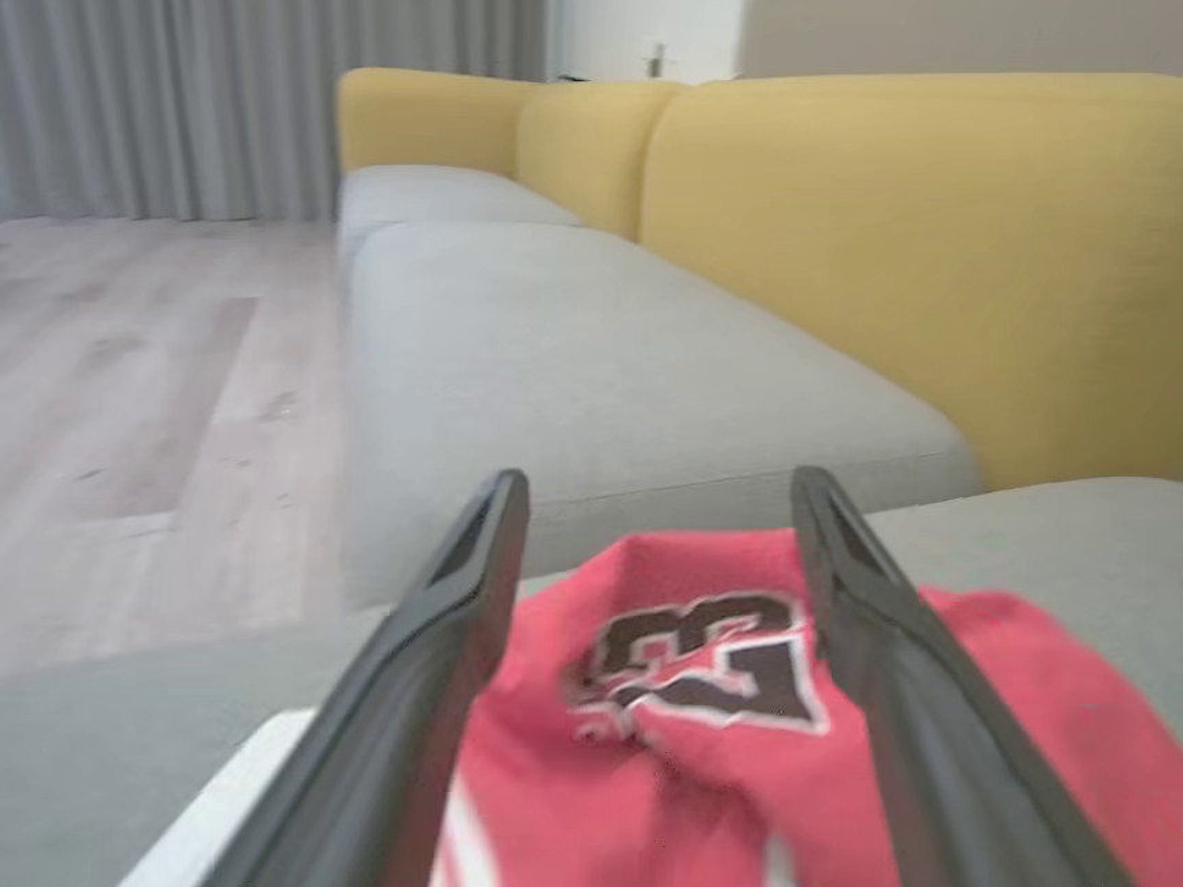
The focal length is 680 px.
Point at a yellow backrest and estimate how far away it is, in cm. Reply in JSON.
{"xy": [1036, 236], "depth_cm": 63.3}
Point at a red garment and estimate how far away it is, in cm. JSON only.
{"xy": [663, 759], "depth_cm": 20.4}
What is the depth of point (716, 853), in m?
0.18
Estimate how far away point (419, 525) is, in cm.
46.3
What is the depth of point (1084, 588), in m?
0.36
